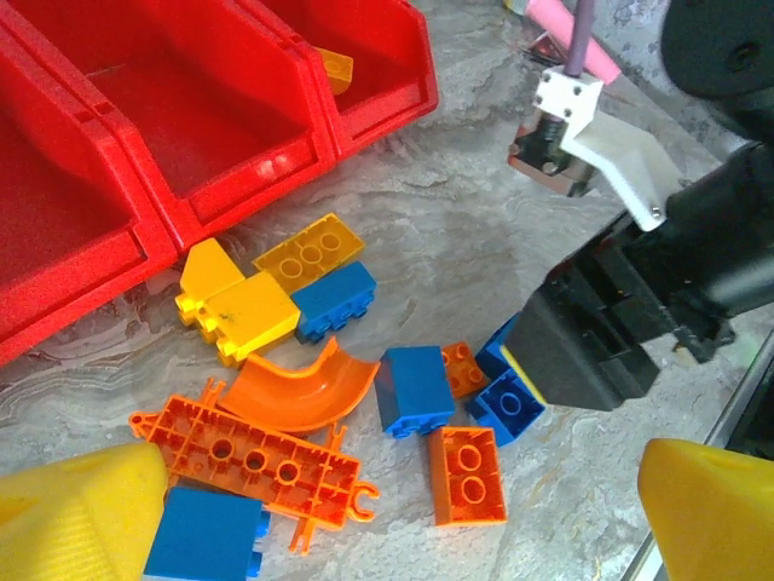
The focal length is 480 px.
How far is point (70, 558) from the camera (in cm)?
6.9
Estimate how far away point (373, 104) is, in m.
0.34
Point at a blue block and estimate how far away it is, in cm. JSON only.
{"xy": [415, 398], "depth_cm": 24.7}
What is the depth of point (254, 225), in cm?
30.8
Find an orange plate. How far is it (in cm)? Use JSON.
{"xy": [296, 402], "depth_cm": 24.8}
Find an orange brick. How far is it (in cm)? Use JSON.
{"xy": [463, 453], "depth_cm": 25.7}
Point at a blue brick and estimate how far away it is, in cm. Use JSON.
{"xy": [506, 408], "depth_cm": 28.1}
